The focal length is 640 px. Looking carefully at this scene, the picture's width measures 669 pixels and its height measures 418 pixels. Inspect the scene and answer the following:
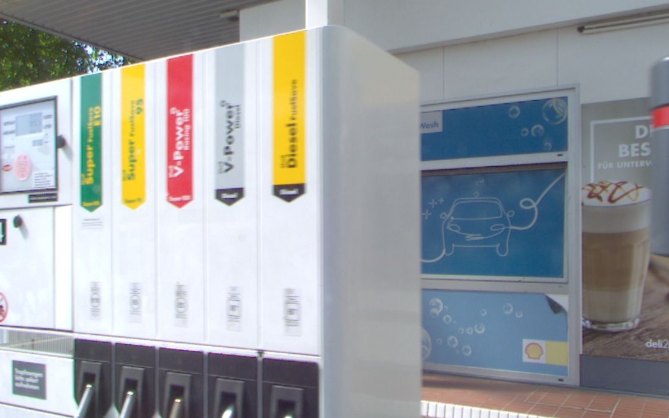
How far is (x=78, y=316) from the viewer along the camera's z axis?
13.7m

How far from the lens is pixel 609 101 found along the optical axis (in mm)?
6183

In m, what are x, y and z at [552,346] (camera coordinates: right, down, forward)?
(2.12, 1.29, 6.33)

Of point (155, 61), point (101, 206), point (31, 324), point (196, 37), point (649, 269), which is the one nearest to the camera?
point (196, 37)

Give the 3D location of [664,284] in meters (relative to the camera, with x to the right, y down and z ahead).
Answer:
(2.96, 0.66, 5.89)

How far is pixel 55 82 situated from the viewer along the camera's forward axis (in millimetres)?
1767

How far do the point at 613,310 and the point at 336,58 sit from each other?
18.1 ft

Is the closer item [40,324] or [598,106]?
[598,106]

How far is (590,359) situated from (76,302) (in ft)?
49.9

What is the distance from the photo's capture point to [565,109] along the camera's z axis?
6391mm

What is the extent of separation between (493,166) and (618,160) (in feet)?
3.75

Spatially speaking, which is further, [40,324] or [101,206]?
[40,324]

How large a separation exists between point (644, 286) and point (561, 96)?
188 cm

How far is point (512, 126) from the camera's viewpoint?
6607 mm

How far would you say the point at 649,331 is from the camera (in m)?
5.91

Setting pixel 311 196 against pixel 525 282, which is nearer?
pixel 311 196

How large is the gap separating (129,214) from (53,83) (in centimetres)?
43

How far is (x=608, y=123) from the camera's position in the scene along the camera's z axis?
6179 millimetres

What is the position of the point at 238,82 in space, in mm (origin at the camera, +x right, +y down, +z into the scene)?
(-209, -263, 1399)

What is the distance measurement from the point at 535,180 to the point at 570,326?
1.43m

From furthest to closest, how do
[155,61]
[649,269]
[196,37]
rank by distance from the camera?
[649,269] > [155,61] > [196,37]

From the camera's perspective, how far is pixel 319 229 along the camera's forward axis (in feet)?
5.44

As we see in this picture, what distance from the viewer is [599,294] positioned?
20.1 ft
